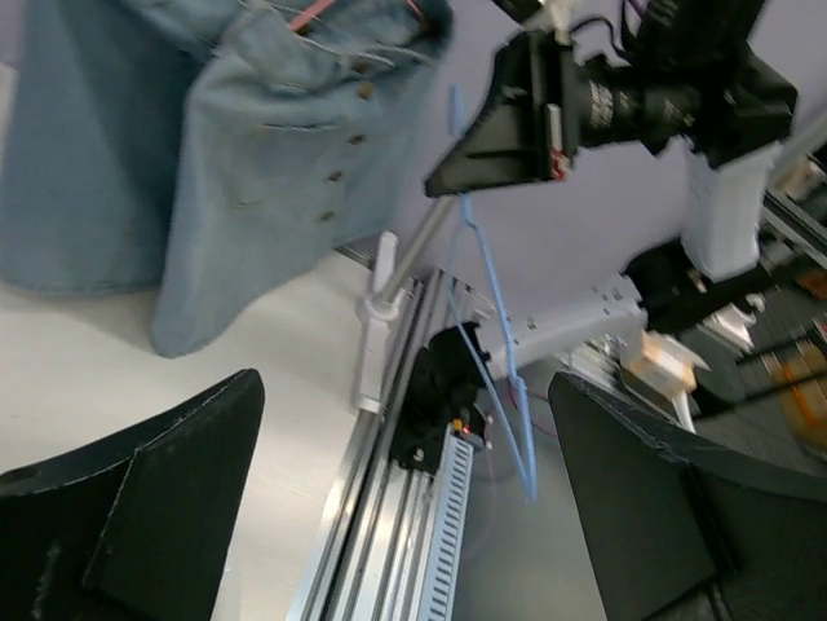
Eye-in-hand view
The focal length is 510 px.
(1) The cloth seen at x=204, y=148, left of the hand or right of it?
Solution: I'd say left.
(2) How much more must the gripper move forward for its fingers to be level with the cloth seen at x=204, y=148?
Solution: 28.8 centimeters more.
